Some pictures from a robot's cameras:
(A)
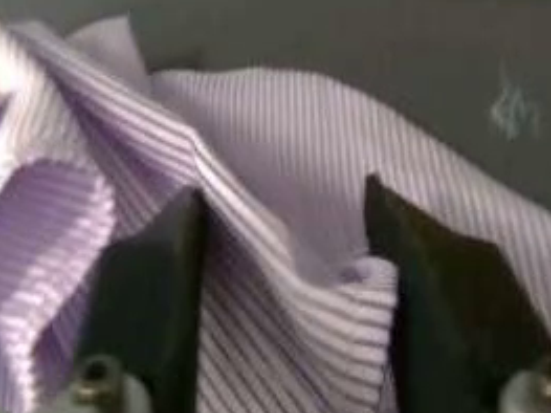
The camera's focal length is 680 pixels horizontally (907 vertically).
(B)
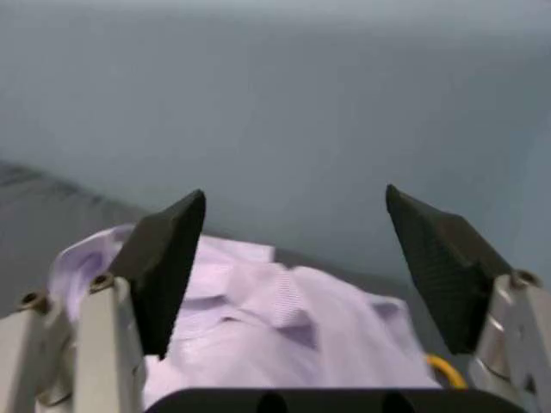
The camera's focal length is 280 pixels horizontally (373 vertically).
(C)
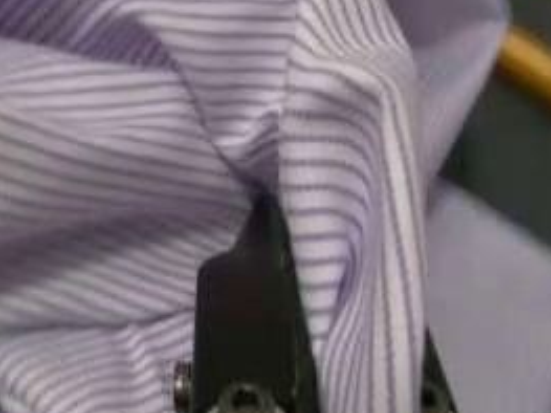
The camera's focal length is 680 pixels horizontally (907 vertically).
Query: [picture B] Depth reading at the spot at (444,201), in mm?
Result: 506 millimeters from the camera.
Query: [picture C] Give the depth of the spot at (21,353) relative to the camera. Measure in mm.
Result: Around 128 millimeters.
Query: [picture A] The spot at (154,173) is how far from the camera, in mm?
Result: Close to 157 millimeters.
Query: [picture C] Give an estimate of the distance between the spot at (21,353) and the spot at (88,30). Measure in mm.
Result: Somewhere around 48 millimeters.
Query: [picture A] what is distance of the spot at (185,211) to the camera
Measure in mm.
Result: Maybe 131 millimeters.
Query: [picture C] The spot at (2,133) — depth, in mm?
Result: Approximately 113 millimeters.
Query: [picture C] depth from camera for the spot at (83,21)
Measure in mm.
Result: About 128 millimeters from the camera.
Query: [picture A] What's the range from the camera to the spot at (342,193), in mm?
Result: About 159 millimeters.
